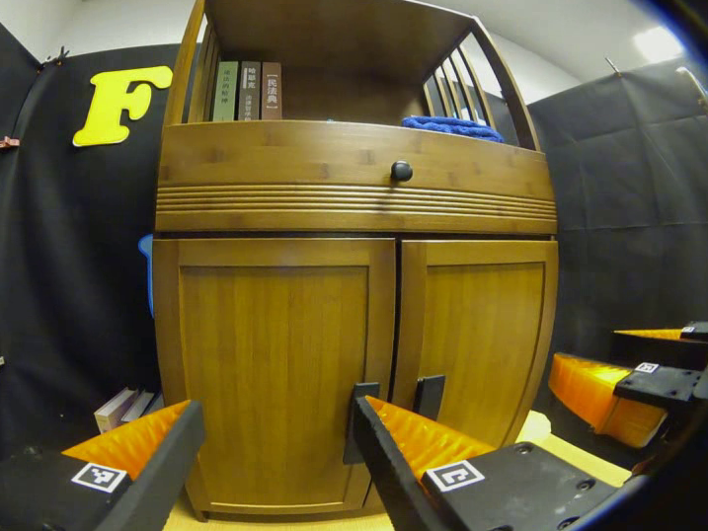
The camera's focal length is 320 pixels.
camera to the black knob located at (400, 173) distance pls
(Unit: cm)
35.3
Could you work out the distance between the blue cloth located at (452, 128) and the bamboo shoe cabinet located at (354, 189)? (Unit: cm)
28.2
What distance is the bamboo shoe cabinet located at (354, 189) from the camera at? (Unit: cm)
36.2
Measure the straight-line distance from the black knob located at (400, 173) to the spot at (112, 359). (Unit: cm)
87.6
The blue cloth located at (452, 128): more than 40 centimetres from the lens or not? Yes or no?
Yes
